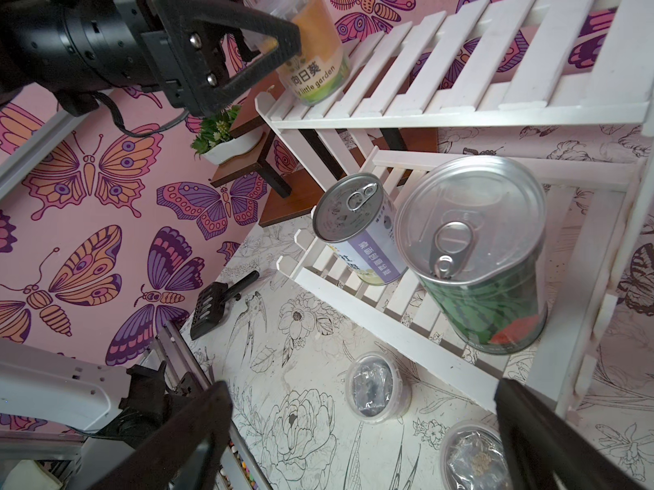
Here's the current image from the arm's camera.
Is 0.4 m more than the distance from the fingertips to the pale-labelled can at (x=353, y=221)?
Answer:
yes
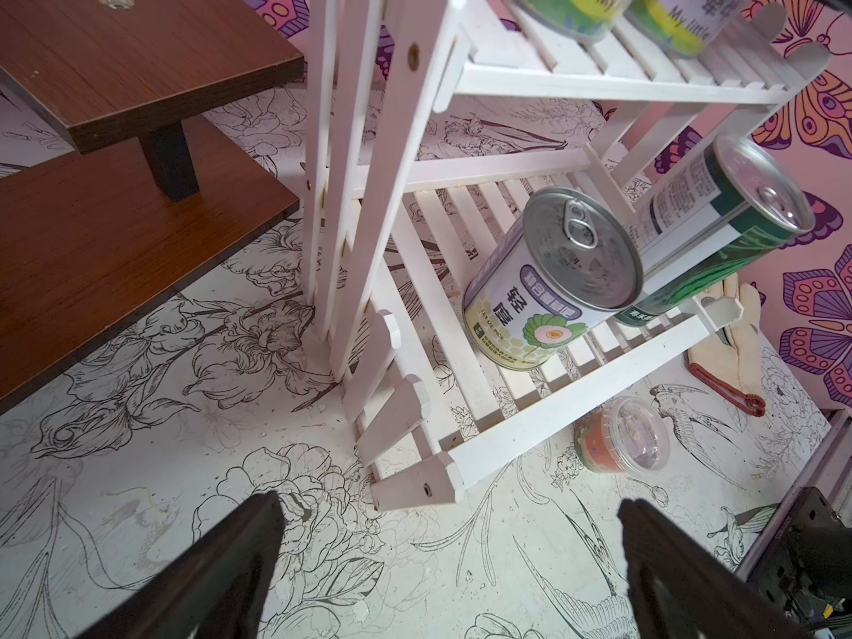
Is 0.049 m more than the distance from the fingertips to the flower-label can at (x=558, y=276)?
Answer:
no
